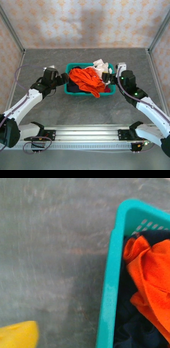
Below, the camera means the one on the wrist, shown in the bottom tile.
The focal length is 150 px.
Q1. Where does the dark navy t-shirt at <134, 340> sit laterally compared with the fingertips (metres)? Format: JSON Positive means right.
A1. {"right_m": 0.035}

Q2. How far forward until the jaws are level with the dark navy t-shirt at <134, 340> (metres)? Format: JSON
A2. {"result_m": 0.047}

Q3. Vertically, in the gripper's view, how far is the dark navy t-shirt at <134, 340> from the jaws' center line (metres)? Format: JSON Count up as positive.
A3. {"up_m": -0.073}

